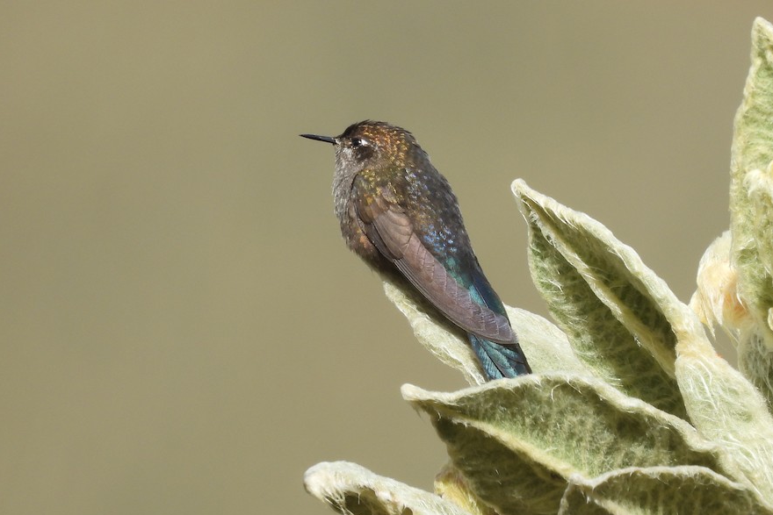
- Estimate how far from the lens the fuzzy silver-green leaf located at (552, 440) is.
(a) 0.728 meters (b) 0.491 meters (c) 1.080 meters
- b
